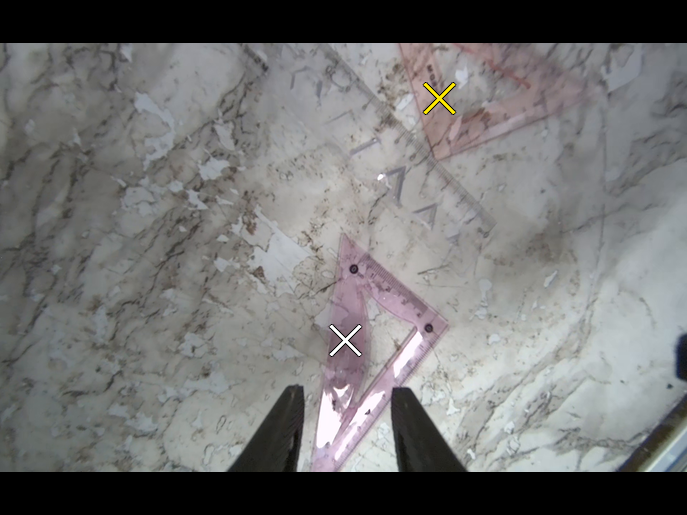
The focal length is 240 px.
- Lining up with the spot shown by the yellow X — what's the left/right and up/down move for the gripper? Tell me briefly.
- About 1.7 inches to the right and 4.0 inches up.
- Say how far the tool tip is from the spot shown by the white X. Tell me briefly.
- 1.1 inches.
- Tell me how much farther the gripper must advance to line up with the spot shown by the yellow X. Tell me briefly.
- Something like 2.7 inches.
